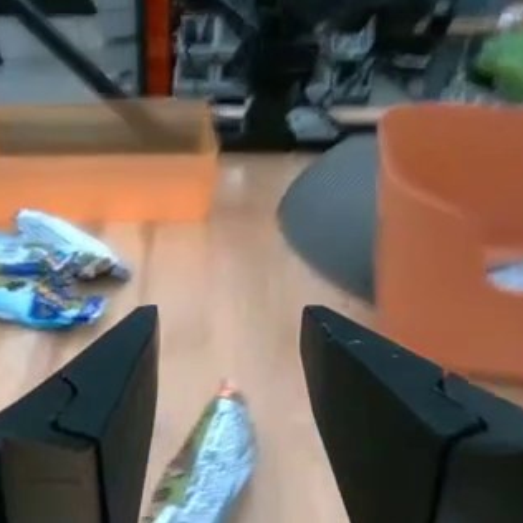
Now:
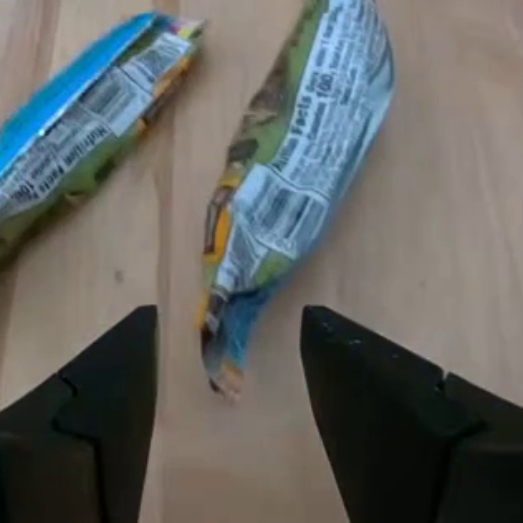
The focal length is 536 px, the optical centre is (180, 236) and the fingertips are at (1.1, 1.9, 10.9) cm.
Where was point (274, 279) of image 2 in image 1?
out of view
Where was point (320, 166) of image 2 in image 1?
[206, 508]
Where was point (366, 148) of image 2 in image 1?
[235, 497]
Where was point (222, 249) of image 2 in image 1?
out of view
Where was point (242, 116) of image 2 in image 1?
[162, 472]
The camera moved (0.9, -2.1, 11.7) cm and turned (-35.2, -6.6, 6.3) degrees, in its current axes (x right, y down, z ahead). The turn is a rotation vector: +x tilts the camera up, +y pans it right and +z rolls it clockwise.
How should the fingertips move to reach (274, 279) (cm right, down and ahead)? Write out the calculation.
In image 1: out of view, so can't triangulate
Depth ≈ 12.8 cm
Right of the camera = (x - centre x) * depth / focal length = (274 - 180) * 12.8 / 536 = 2.2 cm
Down from the camera = (y - centre y) * depth / focal length = (279 - 236) * 12.8 / 536 = 1.0 cm
Offset = (right, down, depth) - fingertips = (2.2, 1.0, 12.8) - (1.1, 1.9, 10.9) = (1.1, -0.9, 1.9) cm
Between the fingers? no
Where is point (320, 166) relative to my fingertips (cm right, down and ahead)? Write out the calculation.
In image 1: (206, 508)
Lens distortion: small
With the camera's turn undone = (206, 508) rotated by (35.2, 6.6, -6.3) degrees = (274, 152)
Disparity in x = 274 - 320 = -46 px
Pixels from centre = 274 - 180 = 94 px
Depth = (focal length * move right - pixels from centre * move ahead) / disparity = (536 * 0.9 - 94 * 11.7) / (-46) = (482.4 - 1099.8) / (-46) = -617.4 / (-46) = 13.4 cm
Right of the camera = (x - centre x) * depth / focal length = (320 - 180) * 13.4 / 536 = 3.5 cm
Down from the camera = (y - centre y) * depth / focal length = (166 - 236) * 13.4 / 536 = -1.8 cm
Offset = (right, down, depth) - fingertips = (3.5, -1.8, 13.4) - (1.1, 1.9, 10.9) = (2.4, -3.7, 2.5) cm
Between the fingers? no
